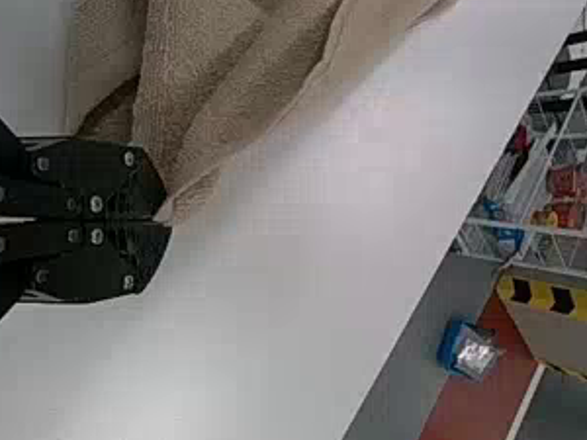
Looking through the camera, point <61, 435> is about 24.7 centimetres away.
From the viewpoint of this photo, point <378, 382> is 166.1 centimetres away.
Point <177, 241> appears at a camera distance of 27.5 centimetres.
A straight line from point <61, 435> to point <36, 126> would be 17.2 centimetres long.
